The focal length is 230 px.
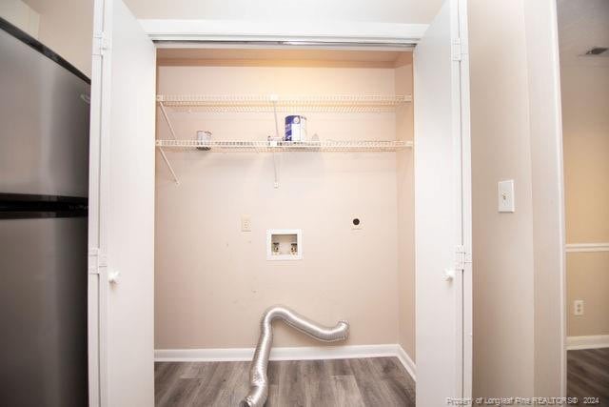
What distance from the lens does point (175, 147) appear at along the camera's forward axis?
6.04 feet

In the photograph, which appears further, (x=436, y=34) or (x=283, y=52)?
(x=283, y=52)

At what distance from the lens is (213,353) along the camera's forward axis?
74.2 inches

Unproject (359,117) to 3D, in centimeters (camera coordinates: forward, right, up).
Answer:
(198, 47, 74)

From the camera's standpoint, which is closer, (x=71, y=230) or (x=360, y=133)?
(x=71, y=230)

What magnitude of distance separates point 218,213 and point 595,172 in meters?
2.05

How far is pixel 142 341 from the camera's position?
44.6 inches

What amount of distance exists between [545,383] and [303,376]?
1392 mm

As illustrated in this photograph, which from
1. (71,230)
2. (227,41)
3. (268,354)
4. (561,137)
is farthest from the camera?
(268,354)

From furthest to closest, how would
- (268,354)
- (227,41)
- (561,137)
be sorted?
(268,354) → (227,41) → (561,137)

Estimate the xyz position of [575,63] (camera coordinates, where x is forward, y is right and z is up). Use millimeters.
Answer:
(750, 888, 459)

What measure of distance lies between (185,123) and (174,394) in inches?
78.6

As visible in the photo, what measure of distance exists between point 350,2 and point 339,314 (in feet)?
7.01

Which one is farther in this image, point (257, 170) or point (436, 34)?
point (257, 170)

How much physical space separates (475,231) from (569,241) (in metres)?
0.36

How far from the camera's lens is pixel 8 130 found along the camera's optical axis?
796 millimetres

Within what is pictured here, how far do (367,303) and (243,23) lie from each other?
7.03ft

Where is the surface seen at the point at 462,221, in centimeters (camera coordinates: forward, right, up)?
(92, 63, -7)

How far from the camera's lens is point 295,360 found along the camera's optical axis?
1885 mm

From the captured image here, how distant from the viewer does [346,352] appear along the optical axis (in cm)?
192

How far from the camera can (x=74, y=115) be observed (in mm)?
1059

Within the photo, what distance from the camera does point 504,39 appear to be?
965mm

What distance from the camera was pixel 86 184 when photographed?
1.12 meters
